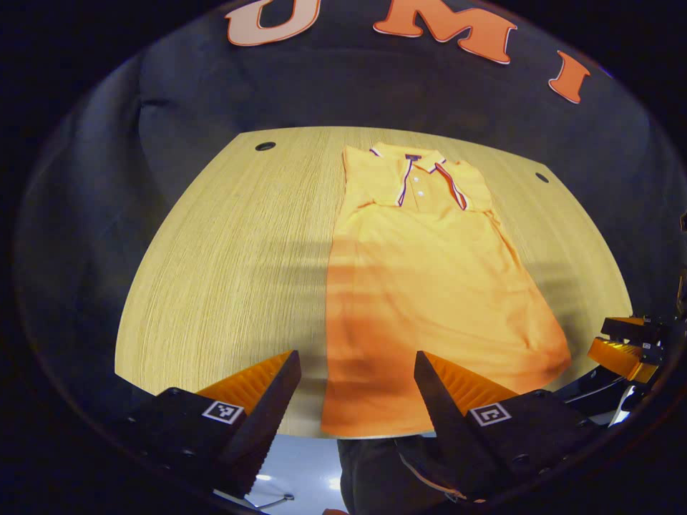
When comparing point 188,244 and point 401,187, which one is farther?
point 401,187

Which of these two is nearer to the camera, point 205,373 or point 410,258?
point 205,373

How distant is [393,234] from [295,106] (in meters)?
0.547

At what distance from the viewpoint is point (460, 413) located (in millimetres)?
66

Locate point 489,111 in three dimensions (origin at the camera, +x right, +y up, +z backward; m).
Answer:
(0.430, 0.514, -0.450)

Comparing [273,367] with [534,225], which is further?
[534,225]

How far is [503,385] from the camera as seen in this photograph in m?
0.187

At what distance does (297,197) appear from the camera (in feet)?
1.260

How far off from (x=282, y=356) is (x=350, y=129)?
68.2 centimetres

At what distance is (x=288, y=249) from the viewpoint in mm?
310

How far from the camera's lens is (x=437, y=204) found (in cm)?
37.6

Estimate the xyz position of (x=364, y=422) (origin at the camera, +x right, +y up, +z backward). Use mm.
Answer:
(18, -192, -177)

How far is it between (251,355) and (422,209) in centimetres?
35.3

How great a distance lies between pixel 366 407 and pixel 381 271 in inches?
7.34

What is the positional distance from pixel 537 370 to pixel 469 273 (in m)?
0.198

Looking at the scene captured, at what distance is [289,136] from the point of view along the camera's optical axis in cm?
56.2

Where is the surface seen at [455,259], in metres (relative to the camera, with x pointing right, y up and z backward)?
(0.161, -0.002, -0.303)

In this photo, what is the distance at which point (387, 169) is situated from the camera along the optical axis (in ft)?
1.421

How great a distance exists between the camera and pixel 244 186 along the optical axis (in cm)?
40.9

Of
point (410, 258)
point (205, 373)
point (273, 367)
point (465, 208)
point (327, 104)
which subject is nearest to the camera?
point (273, 367)

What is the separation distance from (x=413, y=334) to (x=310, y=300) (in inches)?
5.03

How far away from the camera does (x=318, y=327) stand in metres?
0.244

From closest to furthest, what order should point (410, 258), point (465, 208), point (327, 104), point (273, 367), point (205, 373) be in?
point (273, 367) → point (205, 373) → point (410, 258) → point (465, 208) → point (327, 104)
